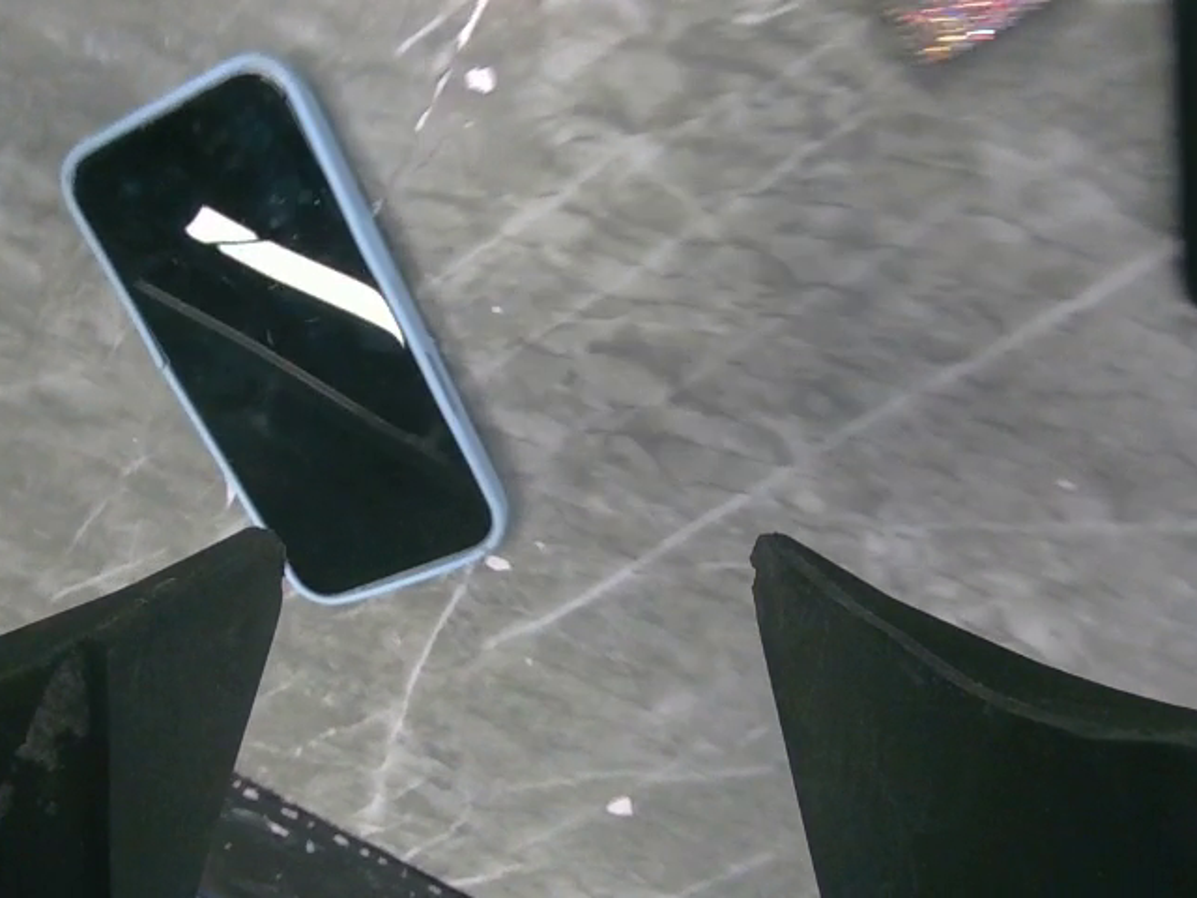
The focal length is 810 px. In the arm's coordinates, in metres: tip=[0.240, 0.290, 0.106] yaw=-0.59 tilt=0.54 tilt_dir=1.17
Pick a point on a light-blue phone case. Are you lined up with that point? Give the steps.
Light-blue phone case: at (274, 70)
Going straight down, the gripper lands at: (563, 400)
Error right in the picture ≈ -0.073 m
Error up in the picture ≈ 0.088 m
Picture right, in the arm's axes = (cos(yaw), sin(yaw)) = (cos(-0.59), sin(-0.59)) = (0.831, -0.556)
Picture up, in the arm's axes = (-sin(yaw), cos(yaw)) = (0.556, 0.831)
Move = error right · picture right + error up · picture up = -0.073 · (0.831, -0.556) + 0.088 · (0.556, 0.831) = (-0.012, 0.114) m
Target = tip + move = (0.240, 0.290) + (-0.012, 0.114) = (0.228, 0.404) m
Length of the move = √((-0.012)² + 0.114²) = 0.115 m
Lined up (within 0.02 m)? 0.115 ≥ 0.02, so no
